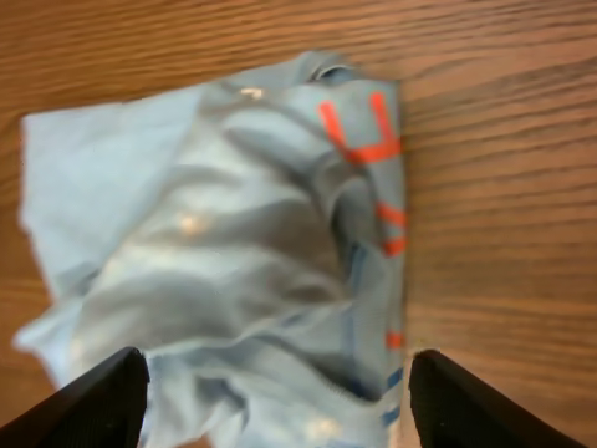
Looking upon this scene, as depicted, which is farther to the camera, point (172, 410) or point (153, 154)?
point (153, 154)

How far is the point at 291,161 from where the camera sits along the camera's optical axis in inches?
7.48

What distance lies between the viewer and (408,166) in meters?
0.208

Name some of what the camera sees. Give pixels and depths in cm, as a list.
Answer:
- shirt [219, 237]: 18.1 cm

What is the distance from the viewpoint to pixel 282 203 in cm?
18.2

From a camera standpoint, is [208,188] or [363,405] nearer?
[208,188]

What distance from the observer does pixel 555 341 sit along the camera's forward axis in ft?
0.690

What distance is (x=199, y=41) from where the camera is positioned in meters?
0.218

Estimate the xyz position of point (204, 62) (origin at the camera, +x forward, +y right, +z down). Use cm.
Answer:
(21.9, -5.2, -8.9)

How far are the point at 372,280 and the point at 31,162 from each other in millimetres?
210

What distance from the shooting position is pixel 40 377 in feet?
0.997

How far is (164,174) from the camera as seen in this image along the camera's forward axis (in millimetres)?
219

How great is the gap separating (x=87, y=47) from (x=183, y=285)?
0.161 metres

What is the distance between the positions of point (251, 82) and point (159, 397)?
0.168 meters

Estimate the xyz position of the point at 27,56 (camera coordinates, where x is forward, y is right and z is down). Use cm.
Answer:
(24.4, -17.1, -10.6)

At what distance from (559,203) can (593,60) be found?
64 millimetres

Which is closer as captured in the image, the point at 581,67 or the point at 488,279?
the point at 581,67

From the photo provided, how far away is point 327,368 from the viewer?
0.679 feet
